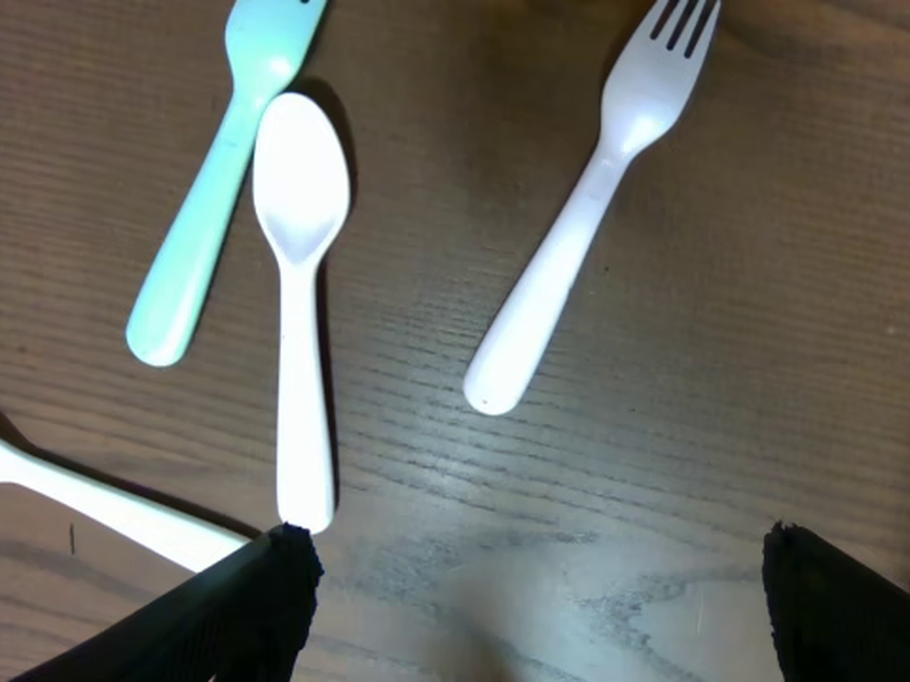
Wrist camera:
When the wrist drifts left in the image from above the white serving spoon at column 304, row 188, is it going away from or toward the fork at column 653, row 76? Away from
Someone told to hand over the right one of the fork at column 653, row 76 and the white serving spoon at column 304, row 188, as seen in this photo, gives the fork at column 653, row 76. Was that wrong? No
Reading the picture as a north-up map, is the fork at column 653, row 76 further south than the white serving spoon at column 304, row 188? No
